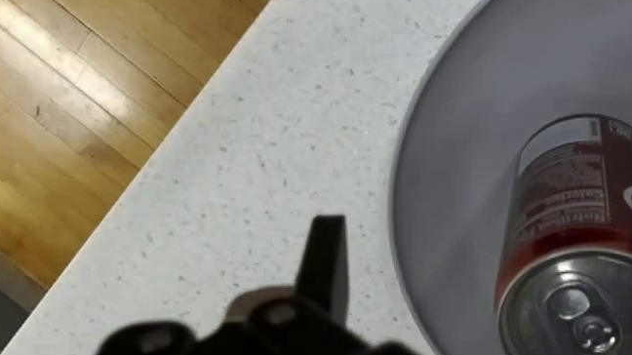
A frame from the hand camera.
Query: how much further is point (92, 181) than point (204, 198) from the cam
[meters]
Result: It's 1.1 meters farther away.
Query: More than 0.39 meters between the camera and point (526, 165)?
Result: No.
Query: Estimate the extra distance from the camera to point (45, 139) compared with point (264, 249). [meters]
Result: Something like 1.1 meters.
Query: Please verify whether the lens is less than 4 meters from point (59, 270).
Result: Yes.
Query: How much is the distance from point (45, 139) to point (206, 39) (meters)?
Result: Close to 0.4 meters.
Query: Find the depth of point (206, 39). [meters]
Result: About 1.3 meters.
